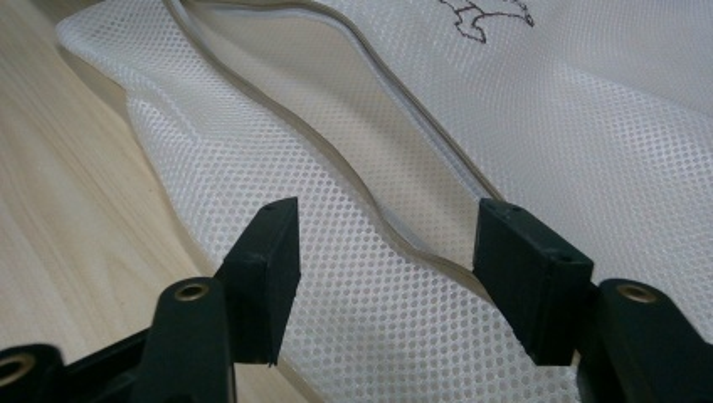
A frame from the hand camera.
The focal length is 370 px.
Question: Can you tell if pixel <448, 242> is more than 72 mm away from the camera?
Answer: Yes.

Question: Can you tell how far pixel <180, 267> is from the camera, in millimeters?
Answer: 161 mm.

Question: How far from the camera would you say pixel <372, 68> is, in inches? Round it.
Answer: About 6 in from the camera.

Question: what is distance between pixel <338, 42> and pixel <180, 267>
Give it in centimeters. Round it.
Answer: 12 cm

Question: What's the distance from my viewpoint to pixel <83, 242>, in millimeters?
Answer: Pixel <83, 242> sits about 166 mm away.

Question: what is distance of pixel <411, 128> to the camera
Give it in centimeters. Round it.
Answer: I'd estimate 21 cm.

